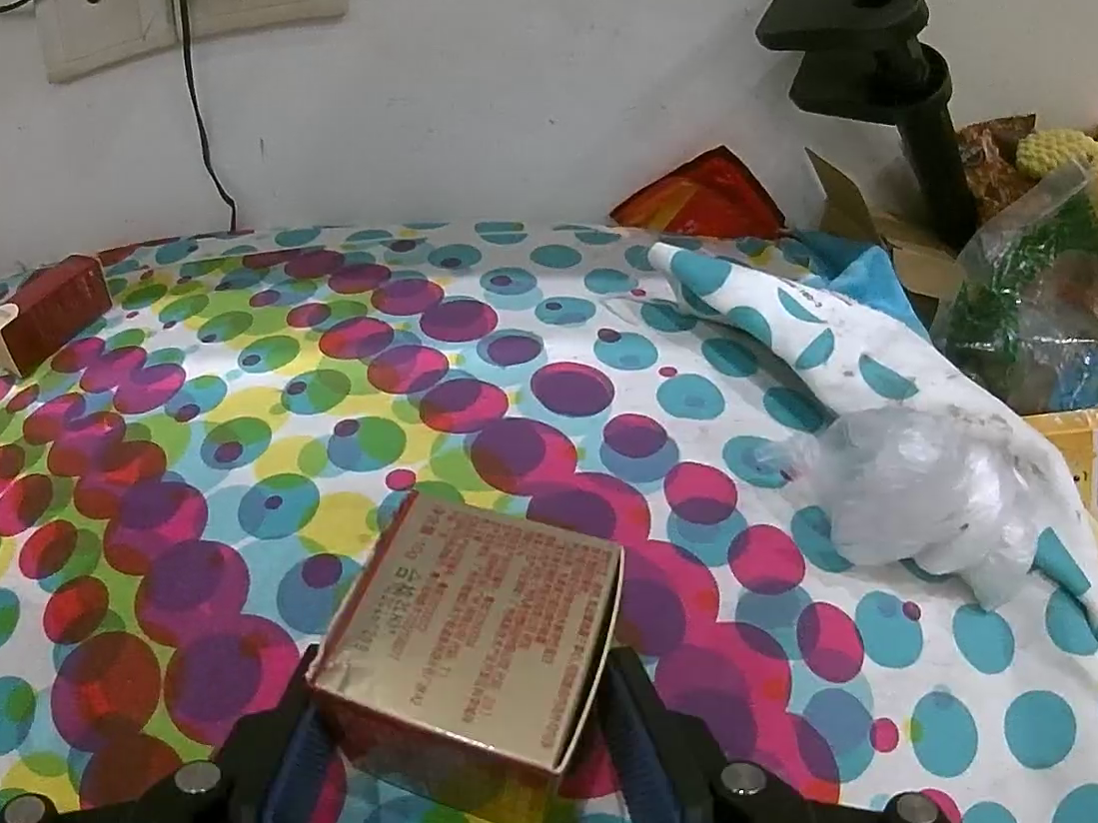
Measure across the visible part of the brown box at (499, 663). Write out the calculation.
Actual size ≈ 4.3 cm
Edge pixels: (341, 609), (593, 695)
Size in the image = sqrt((593 - 341)^2 + (695 - 609)^2) = 266 px
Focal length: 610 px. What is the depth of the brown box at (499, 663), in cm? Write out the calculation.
Distance from the camera = focal length * actual size / size in the image = 610 * 4.3 / 266 = 9.9 cm
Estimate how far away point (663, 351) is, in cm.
21.8
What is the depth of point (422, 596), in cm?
10.0
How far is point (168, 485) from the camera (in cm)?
17.8
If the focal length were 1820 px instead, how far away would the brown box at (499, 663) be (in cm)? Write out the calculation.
Distance from the camera = focal length * actual size / size in the image = 1820 * 4.3 / 266 = 29.4 cm
